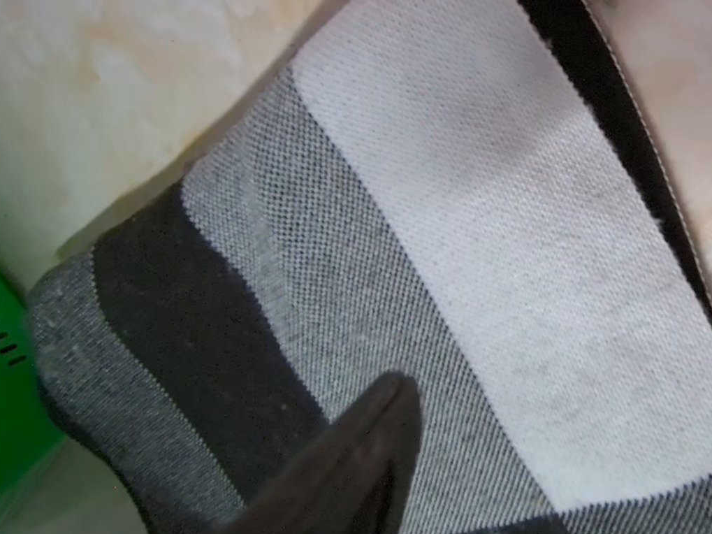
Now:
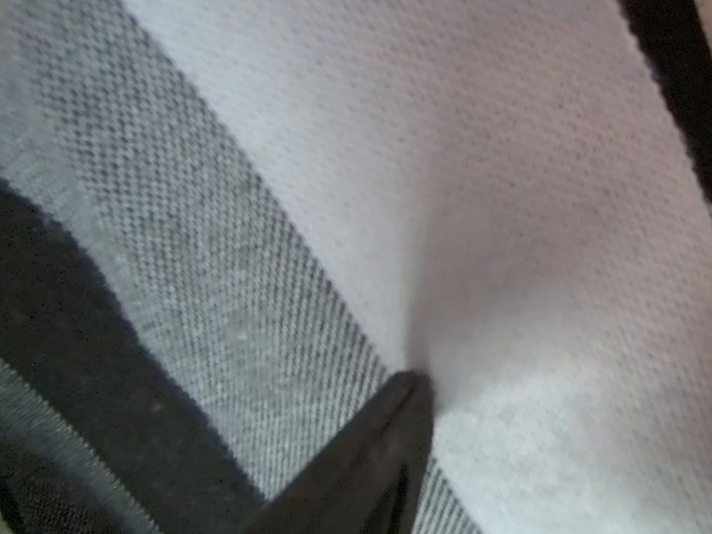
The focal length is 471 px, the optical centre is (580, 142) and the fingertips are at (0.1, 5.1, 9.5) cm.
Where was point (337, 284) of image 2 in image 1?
[432, 292]
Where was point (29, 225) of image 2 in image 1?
[216, 272]
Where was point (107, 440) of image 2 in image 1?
[231, 446]
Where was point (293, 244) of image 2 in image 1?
[406, 267]
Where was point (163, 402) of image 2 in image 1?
[289, 402]
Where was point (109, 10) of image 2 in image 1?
[315, 134]
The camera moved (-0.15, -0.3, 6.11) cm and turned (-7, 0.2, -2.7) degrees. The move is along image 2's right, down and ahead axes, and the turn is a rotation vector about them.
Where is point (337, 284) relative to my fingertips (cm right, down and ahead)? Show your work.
Match in image 1: (432, 292)
Lens distortion: small
Without the rotation = (432, 292) rotated by (7, -0.2, 2.7) degrees = (429, 224)
Parallax in x = 429 − 337 = 92 px
Pixels from centre = 429 − 580 = -151 px
Depth = (focal length × move right − pixels from centre × move ahead) ÷ parallax = (471 × (-0.15) − (-151) × 6.11) ÷ 92 = (-70.65 − (-922.61)) ÷ 92 = 851.96 ÷ 92 = 9.3 cm
Right of the camera ≈ -4.8 cm
Down from the camera ≈ 2.6 cm
Offset = (right, down, depth) − fingertips = (-4.8, 2.6, 9.3) − (0.1, 5.1, 9.5) = (-4.9, -2.5, -0.2) cm
Between the fingers? no
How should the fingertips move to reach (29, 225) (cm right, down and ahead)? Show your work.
Match in image 1: (216, 272)
Lens distortion: small
Without the rotation = (216, 272) rotated by (7, -0.2, 2.7) degrees = (218, 195)
Parallax in x = 218 − 29 = 189 px
Pixels from centre = 218 − 580 = -362 px
Depth = (focal length × move right − pixels from centre × move ahead) ÷ parallax = (471 × (-0.15) − (-362) × 6.11) ÷ 189 = (-70.65 − (-2211.82)) ÷ 189 = 2141.17 ÷ 189 = 11.3 cm
Right of the camera = (x − centre x) × depth ÷ focal length = (29 − 580) × 11.3 ÷ 471 = -13.2 cm
Down from the camera = (y − centre y) × depth ÷ focal length = (225 − 142) × 11.3 ÷ 471 = 2.0 cm
Offset = (right, down, depth) − fingertips = (-13.2, 2.0, 11.3) − (0.1, 5.1, 9.5) = (-13.3, -3.1, 1.8) cm
Between the fingers? no
